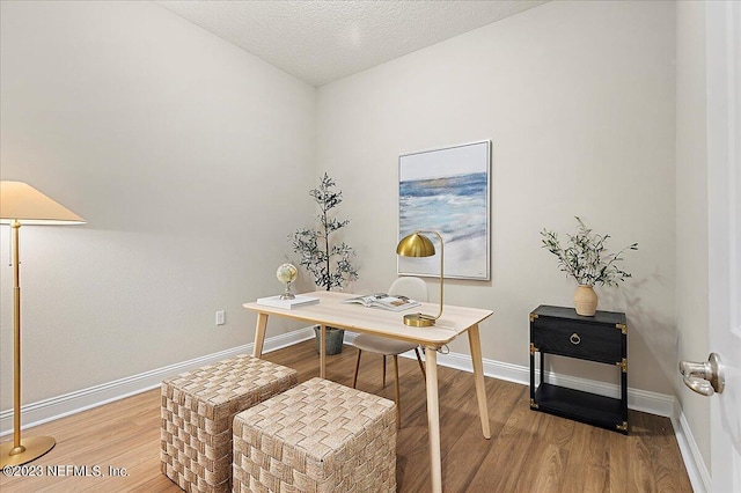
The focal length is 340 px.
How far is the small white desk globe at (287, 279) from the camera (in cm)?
220.5
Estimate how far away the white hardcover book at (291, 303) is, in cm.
214.4
